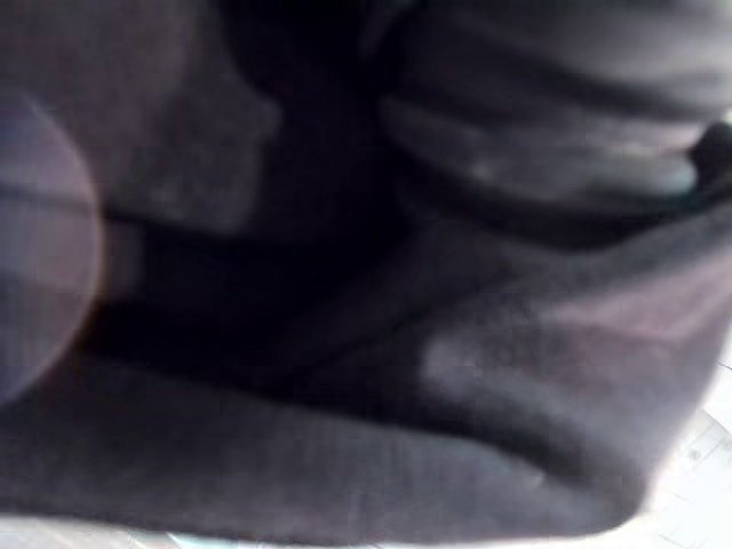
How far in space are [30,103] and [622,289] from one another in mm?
128

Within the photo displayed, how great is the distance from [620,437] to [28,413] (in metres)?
0.120

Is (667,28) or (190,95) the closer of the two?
(667,28)

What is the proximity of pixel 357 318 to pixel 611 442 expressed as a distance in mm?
62

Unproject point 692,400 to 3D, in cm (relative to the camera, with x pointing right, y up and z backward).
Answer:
(7.4, -2.7, -8.0)

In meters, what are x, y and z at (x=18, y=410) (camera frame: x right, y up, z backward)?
(-0.066, -0.023, -0.064)

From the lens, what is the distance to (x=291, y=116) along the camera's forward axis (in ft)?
0.260

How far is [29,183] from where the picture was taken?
7.9 cm

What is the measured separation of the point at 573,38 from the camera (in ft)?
0.173

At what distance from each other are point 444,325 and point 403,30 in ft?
0.179

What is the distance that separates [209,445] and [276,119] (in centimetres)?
7.3

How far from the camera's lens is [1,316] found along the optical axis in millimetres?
70

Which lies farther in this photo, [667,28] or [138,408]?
[138,408]

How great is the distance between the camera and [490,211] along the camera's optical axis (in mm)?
65

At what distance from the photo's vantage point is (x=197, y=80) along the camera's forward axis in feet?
0.254

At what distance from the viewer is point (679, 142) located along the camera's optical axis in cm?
6.1

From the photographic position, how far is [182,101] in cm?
8.3

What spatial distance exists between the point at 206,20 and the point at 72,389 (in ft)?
0.263

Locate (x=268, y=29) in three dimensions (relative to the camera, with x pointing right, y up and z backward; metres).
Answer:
(-0.023, 0.054, -0.074)

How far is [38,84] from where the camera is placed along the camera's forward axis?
0.072 m
